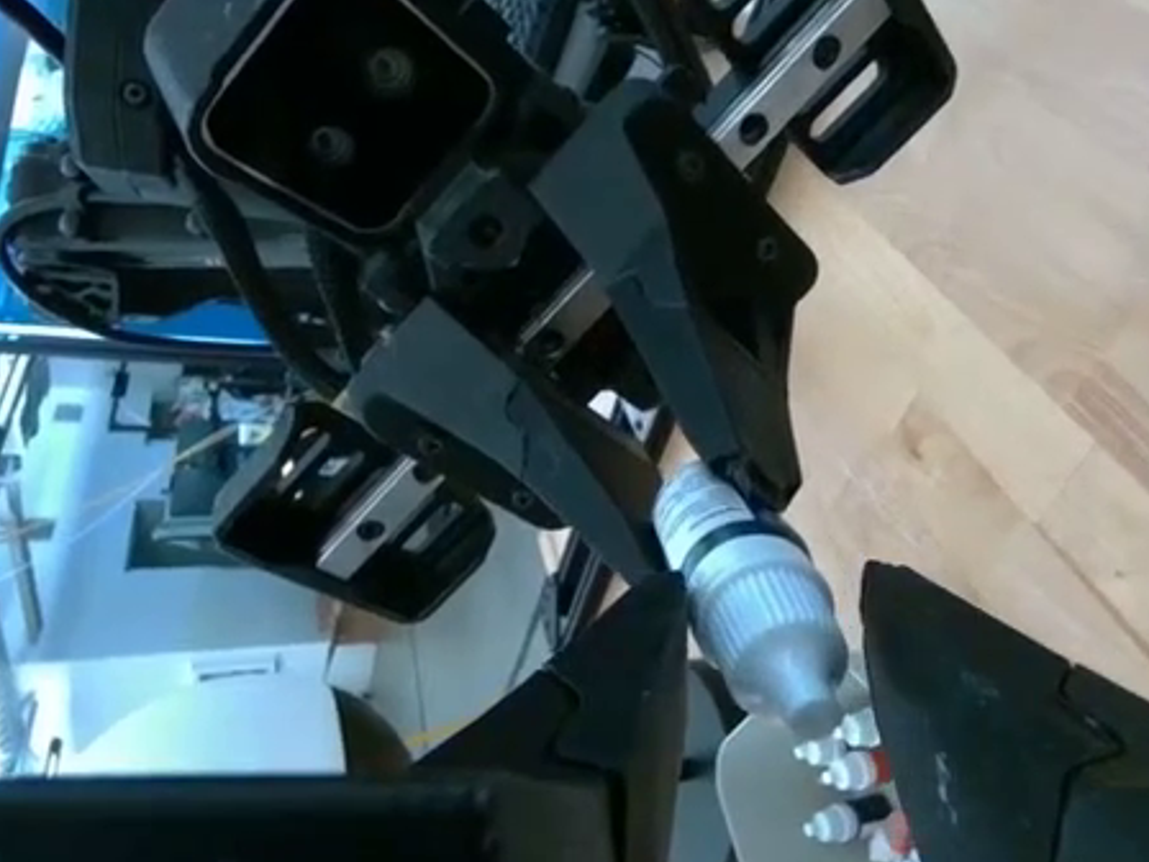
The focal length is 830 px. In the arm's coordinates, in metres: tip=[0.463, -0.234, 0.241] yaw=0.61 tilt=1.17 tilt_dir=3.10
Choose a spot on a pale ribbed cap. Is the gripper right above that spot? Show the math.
Pale ribbed cap: at (747, 601)
Going straight down, the gripper lands at: (768, 587)
Offset right in the image ~ 0.007 m (as if seen from straight overhead; perspective puts the point's pixel left of the landing spot)
Offset up in the image ~ -0.002 m
Image right, in the arm's axes = (cos(yaw), sin(yaw)) = (cos(0.61), sin(0.61)) = (0.820, 0.573)
Image up, in the arm's axes = (-sin(yaw), cos(yaw)) = (-0.573, 0.820)
Move = offset right * image right + offset up * image up = 0.007 * (0.820, 0.573) + (-0.002) * (-0.573, 0.820) = (0.007, 0.002) m
Goal = tip + move = (0.463, -0.234) + (0.007, 0.002) = (0.470, -0.232) m
Length of the move = sqrt(0.007**2 + 0.002**2) = 0.007 m
Lined up (within 0.02 m)? 0.007 < 0.02, so yes
